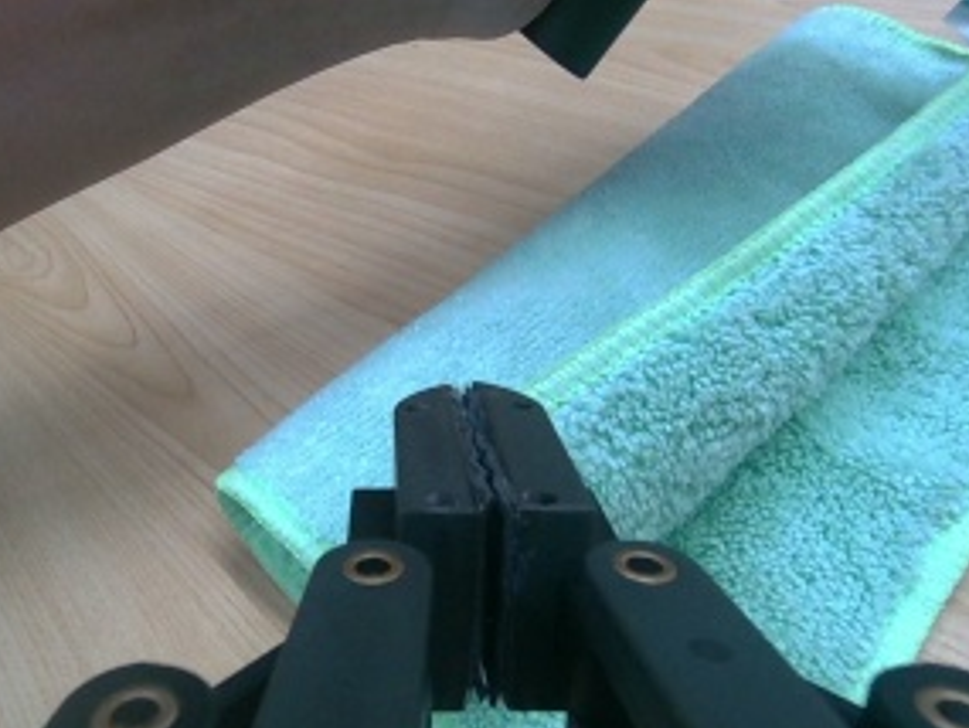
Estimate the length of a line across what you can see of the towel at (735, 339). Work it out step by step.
Real size: about 12.5 cm
Opposite edges: (609, 176), (940, 603)
Apparent size = sqrt((940 - 609)^2 + (603 - 176)^2) = 540 px
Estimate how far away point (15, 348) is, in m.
0.26
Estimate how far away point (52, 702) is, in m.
0.16
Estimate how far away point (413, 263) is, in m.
0.24
